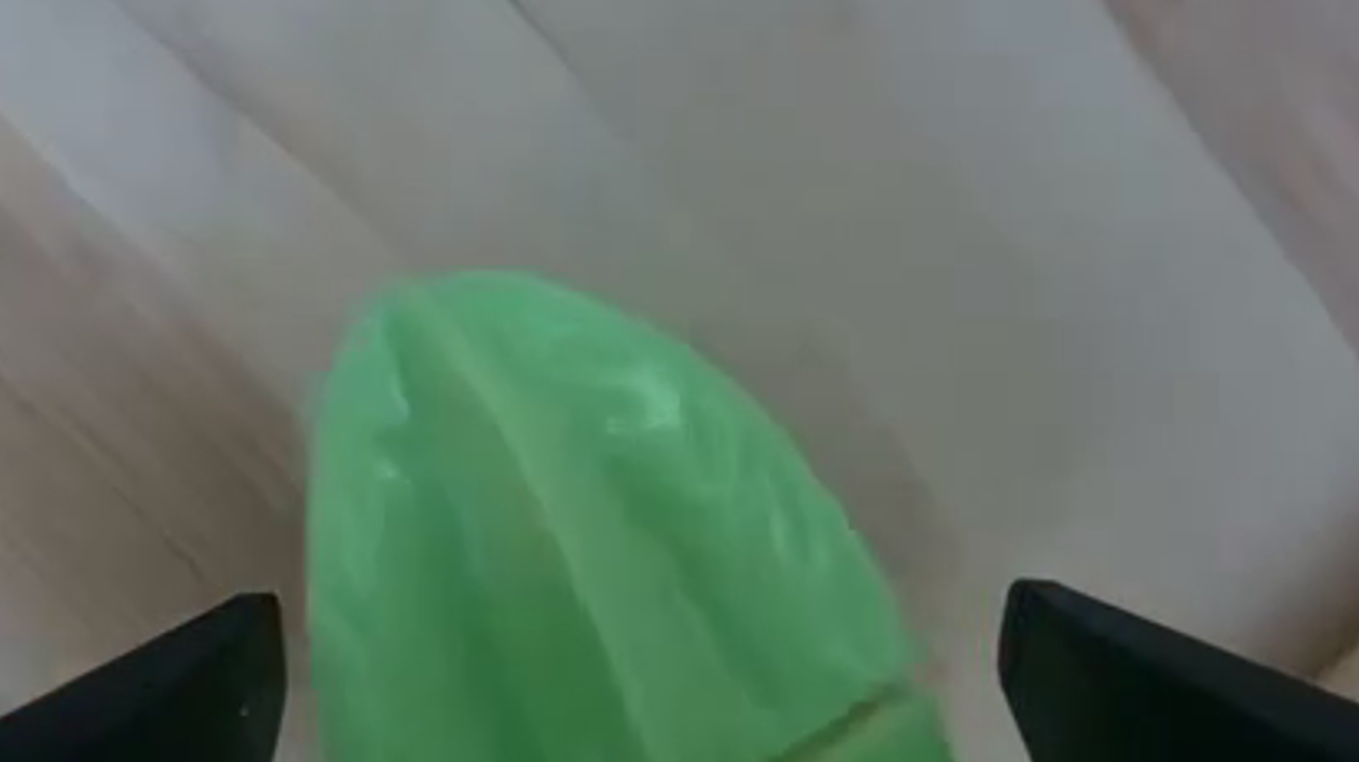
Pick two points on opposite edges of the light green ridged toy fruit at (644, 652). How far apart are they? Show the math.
Actual span ≈ 5.2 cm
Opposite edges: (316, 652), (916, 652)
Span in pixels = 916 - 316 = 600 px
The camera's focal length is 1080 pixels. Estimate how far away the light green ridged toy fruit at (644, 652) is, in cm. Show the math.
Distance from the camera = focal length * actual span / span in pixels = 1080 * 5.2 / 600 = 9.4 cm
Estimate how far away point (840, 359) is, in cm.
11.2
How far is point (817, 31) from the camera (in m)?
0.106
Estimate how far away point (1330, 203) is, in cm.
11.1
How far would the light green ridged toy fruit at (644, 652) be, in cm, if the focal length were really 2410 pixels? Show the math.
Distance from the camera = focal length * actual span / span in pixels = 2410 * 5.2 / 600 = 20.9 cm
